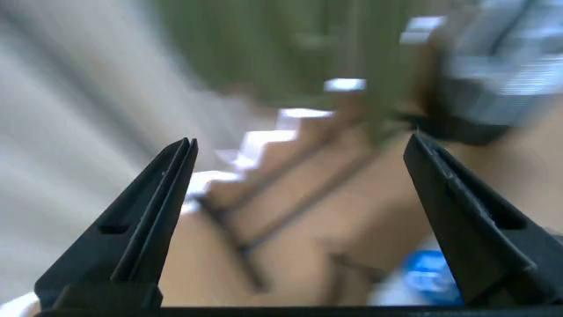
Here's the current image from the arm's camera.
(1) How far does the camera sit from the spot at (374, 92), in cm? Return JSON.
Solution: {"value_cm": 51.0}
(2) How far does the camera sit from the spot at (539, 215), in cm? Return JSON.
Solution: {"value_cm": 79.2}
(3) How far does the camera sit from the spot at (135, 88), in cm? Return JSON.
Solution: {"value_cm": 68.4}
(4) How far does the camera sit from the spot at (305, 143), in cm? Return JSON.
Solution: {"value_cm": 104.2}
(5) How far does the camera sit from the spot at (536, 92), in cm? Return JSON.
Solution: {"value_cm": 64.1}
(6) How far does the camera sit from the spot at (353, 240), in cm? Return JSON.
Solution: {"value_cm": 83.5}
